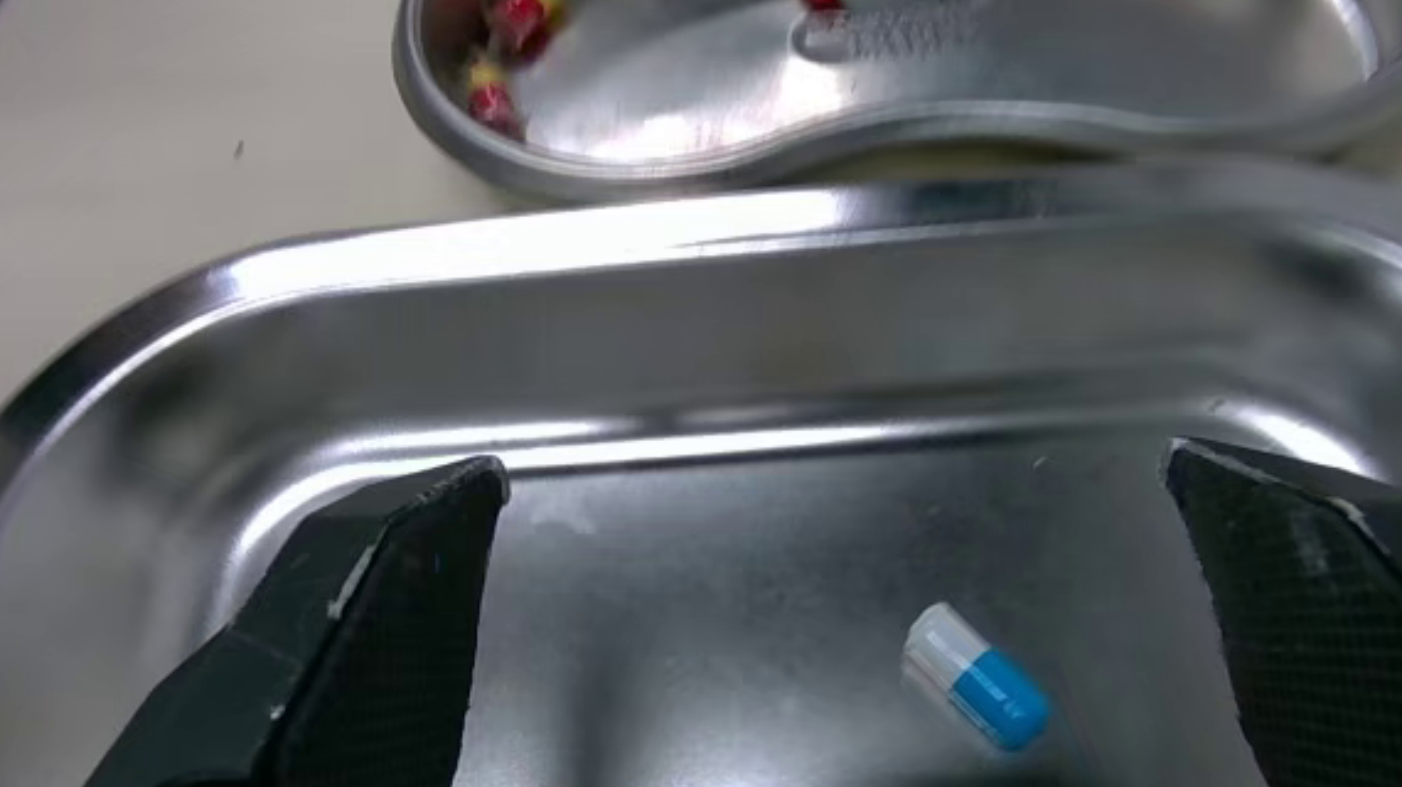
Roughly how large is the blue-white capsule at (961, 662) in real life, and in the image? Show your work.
Physical size ≈ 2.0 cm
Edge pixels: (918, 619), (1036, 737)
Size in the image = sqrt((1036 - 918)^2 + (737 - 619)^2) = 167 px
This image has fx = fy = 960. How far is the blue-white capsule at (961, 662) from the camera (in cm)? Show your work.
Depth = focal length * physical size / size in the image = 960 * 2.0 / 167 = 11.5 cm
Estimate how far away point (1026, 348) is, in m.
0.14
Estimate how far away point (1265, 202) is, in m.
0.13
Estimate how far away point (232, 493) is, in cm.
13.9
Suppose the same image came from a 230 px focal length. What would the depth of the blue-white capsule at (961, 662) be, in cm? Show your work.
Depth = focal length * physical size / size in the image = 230 * 2.0 / 167 = 2.8 cm
